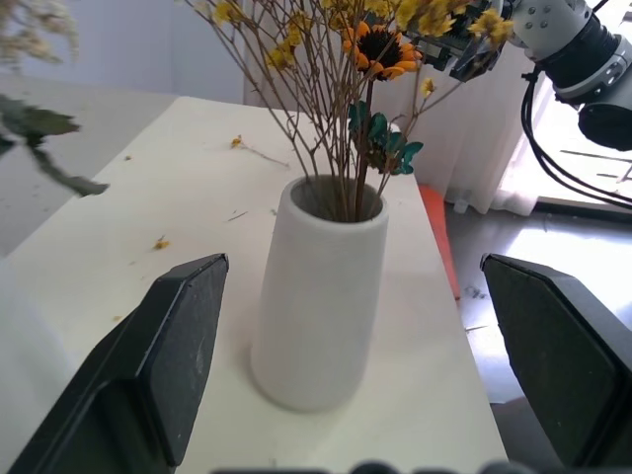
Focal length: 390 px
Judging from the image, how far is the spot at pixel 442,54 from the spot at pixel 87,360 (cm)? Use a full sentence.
A straight line from the spot at pixel 442,54 to the spot at pixel 87,360 would be 30.0 cm long.
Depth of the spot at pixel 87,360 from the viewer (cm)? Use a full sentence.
The spot at pixel 87,360 appears at a camera distance of 6.1 cm.
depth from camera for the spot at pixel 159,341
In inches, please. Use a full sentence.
The camera sees the spot at pixel 159,341 at a depth of 2.5 in.
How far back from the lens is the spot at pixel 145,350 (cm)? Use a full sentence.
From where the picture was taken, the spot at pixel 145,350 is about 6.1 cm away.
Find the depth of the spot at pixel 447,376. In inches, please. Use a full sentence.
Along the camera's viewing axis, the spot at pixel 447,376 is 11.4 in out.
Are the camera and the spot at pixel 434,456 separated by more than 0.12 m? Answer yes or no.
Yes.
